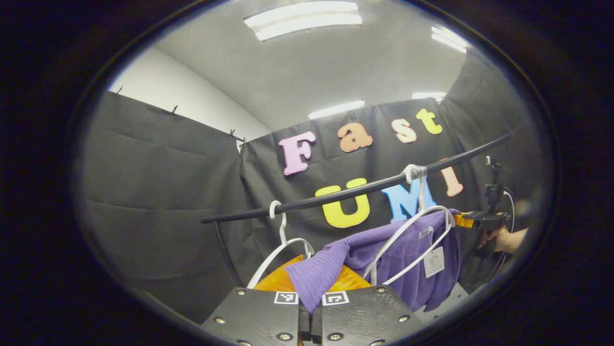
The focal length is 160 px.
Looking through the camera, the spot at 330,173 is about 100 centimetres away.
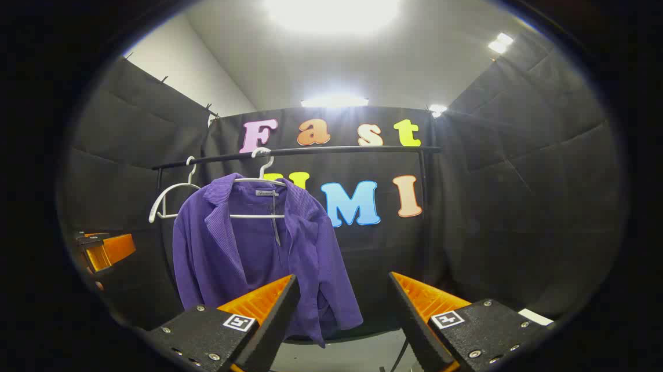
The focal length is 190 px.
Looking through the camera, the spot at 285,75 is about 219 centimetres away.
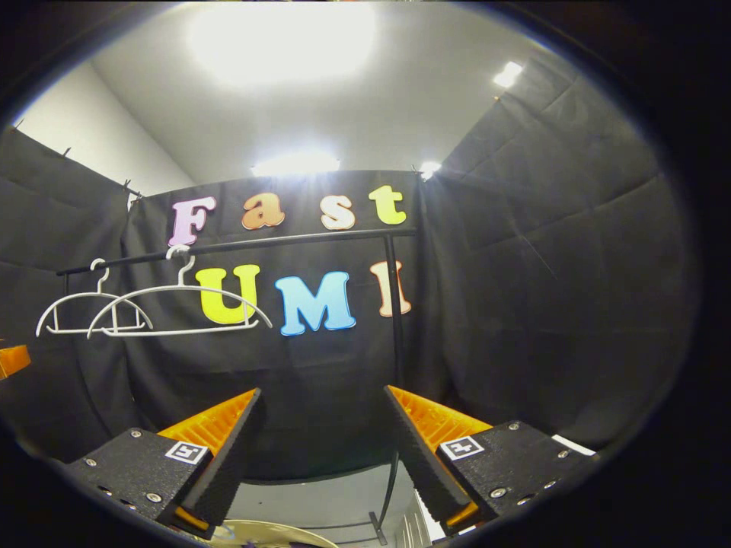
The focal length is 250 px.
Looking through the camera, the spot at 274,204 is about 119 centimetres away.
